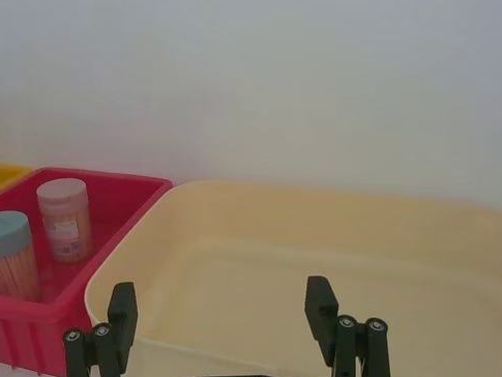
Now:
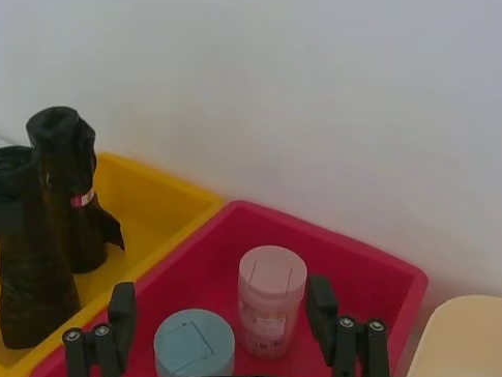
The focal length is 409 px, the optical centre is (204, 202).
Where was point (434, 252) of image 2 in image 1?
[174, 167]
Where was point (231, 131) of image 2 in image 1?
[28, 115]
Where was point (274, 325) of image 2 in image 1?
[69, 228]
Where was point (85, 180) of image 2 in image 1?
out of view
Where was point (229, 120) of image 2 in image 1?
[25, 107]
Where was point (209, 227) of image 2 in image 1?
[18, 182]
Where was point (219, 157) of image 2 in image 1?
[25, 139]
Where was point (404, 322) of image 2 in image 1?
[150, 202]
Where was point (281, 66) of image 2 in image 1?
[51, 60]
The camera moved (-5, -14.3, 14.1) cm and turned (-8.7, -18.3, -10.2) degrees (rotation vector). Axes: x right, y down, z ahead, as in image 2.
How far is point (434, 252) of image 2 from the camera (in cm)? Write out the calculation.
Match in image 1: (174, 167)
Lens distortion: small
Without the rotation = (174, 167) rotated by (8.7, 18.3, 10.2) degrees = (320, 108)
Parallax in y = 108 - 252 = -144 px
Pixels from centre = 108 - 202 = -94 px
Depth = (focal length * move down - pixels from centre * move ahead) / parallax = (409 * (-14.3) - (-94) * 14.1) / (-144) = (-5848.7 - (-1325.4)) / (-144) = -4523.3 / (-144) = 31.4 cm
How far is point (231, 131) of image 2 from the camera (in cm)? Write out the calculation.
Match in image 1: (28, 115)
Lens distortion: small
Without the rotation = (28, 115) rotated by (8.7, 18.3, 10.2) degrees = (186, 38)
Parallax in y = 38 - 131 = -93 px
Pixels from centre = 38 - 202 = -164 px
Depth = (focal length * move down - pixels from centre * move ahead) / parallax = (409 * (-14.3) - (-164) * 14.1) / (-93) = (-5848.7 - (-2312.4)) / (-93) = -3536.3 / (-93) = 38.0 cm
